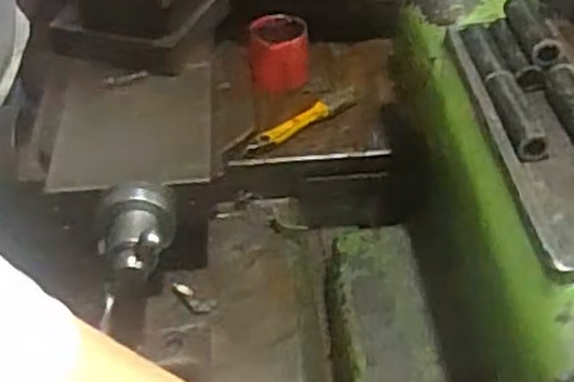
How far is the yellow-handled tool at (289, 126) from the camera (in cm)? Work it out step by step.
Edge pixels: (249, 151), (328, 105)
Actual size across the line of sight ≈ 9.1 cm
Apparent size = √((328 - 249)² + (151 - 105)²) = 91 px
Focal length ≈ 810 px
Depth = focal length × actual size / apparent size = 810 × 9.1 / 91 = 81.0 cm
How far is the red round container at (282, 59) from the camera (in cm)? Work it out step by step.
Edge pixels: (278, 14), (278, 95)
Actual size across the line of sight ≈ 8.7 cm
Apparent size = 95 - 14 = 81 px
Depth = focal length × actual size / apparent size = 810 × 8.7 / 81 = 87.0 cm
